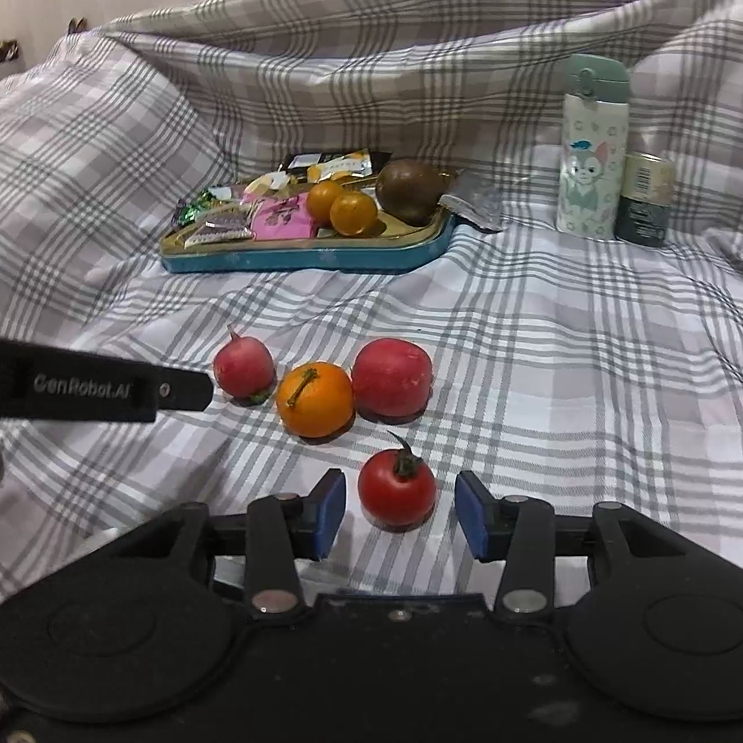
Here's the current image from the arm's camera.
the small red tomato - width: 0.04 m
